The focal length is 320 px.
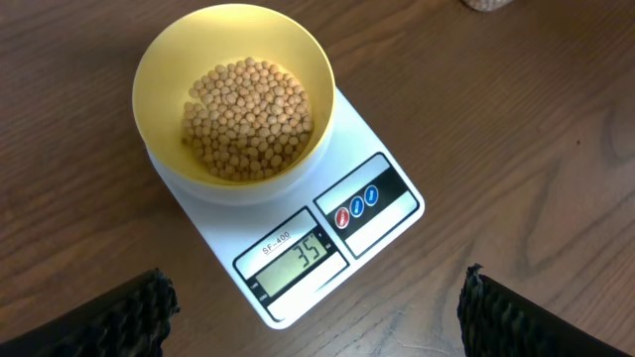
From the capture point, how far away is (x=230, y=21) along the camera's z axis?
210 mm

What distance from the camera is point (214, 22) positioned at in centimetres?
20.7

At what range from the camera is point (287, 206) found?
24.0 centimetres

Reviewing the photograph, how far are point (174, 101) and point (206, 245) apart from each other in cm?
11.0

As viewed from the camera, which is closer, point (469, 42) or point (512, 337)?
point (512, 337)

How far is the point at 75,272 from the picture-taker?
0.238 metres

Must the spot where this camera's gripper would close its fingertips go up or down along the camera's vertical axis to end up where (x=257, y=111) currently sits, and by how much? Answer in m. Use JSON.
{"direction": "up", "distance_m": 0.081}

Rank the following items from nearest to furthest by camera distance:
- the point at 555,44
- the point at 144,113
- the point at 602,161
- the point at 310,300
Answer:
1. the point at 144,113
2. the point at 310,300
3. the point at 602,161
4. the point at 555,44

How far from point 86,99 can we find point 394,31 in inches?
11.06

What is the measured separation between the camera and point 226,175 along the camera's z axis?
0.218m

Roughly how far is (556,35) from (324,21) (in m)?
0.235

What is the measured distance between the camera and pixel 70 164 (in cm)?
25.6

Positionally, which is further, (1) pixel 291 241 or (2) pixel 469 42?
(2) pixel 469 42

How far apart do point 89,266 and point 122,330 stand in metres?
0.207

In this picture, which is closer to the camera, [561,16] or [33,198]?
[33,198]

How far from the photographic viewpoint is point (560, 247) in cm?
27.4

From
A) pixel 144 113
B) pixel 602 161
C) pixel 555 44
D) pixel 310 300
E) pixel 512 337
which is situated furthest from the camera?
pixel 555 44

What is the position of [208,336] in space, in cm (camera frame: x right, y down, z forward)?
(-8.2, 11.6, 23.6)

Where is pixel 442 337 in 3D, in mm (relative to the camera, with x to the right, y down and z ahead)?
(95, 124, 249)

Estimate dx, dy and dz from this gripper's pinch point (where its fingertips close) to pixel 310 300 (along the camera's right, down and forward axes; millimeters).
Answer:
(-6, 55, 138)

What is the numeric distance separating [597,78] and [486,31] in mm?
119

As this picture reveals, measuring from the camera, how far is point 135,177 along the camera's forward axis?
25.7 cm

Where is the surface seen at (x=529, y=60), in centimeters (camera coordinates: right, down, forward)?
(20.5, -11.6, 31.3)

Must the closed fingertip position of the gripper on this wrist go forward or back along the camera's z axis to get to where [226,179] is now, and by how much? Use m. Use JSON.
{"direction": "forward", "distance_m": 0.124}

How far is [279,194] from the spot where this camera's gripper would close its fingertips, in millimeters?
145

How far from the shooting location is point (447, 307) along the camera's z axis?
25.5 centimetres

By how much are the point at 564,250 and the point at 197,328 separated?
1.003ft
